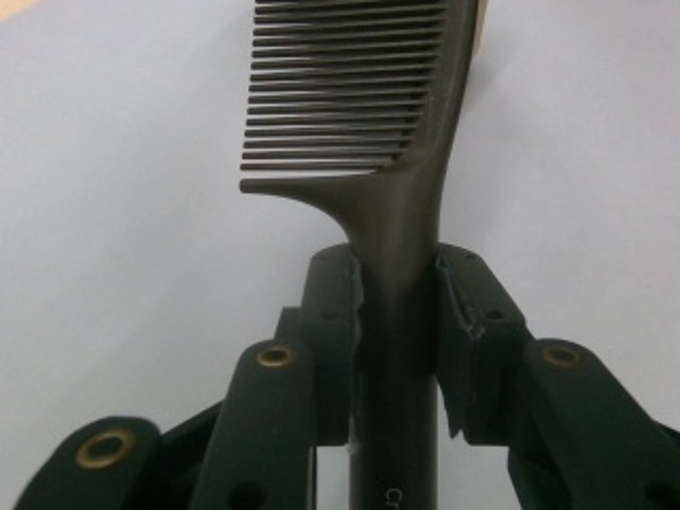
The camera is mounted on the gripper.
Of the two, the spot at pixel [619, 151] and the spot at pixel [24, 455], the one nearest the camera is the spot at pixel [24, 455].
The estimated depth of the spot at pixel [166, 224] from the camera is 7.8 inches.
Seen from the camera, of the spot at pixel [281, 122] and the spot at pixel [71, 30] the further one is the spot at pixel [71, 30].
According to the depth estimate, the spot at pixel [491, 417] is 3.0 inches from the camera.
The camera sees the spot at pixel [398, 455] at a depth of 3.3 inches.
